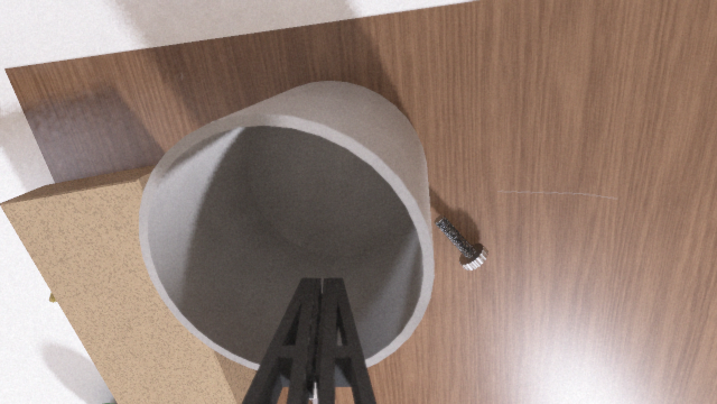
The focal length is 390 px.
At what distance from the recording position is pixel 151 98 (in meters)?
0.185

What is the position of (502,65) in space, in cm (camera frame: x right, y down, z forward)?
(5.9, -5.6, 15.8)

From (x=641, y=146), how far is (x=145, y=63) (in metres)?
0.223

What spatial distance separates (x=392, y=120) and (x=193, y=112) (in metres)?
0.102

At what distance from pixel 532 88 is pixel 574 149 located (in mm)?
33

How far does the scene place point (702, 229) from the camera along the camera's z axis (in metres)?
0.173

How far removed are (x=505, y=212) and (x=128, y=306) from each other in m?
0.199

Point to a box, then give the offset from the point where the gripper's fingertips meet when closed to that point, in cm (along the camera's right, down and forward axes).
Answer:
[118, 292], offset (-11.4, 1.8, 7.4)

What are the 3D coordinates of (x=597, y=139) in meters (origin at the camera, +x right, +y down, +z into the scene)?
(0.102, -0.027, 0.164)

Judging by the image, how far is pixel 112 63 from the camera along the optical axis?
7.13 inches

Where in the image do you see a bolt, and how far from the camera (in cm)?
(469, 253), 18.3 cm

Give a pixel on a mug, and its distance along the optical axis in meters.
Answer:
[292,219], 0.196 meters

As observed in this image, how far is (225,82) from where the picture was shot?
0.581 ft

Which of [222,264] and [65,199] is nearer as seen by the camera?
[222,264]

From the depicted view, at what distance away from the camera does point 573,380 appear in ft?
0.708

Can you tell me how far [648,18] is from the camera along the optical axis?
14.5cm

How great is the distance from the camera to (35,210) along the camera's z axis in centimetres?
18.7

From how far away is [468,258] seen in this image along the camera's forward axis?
18.4cm
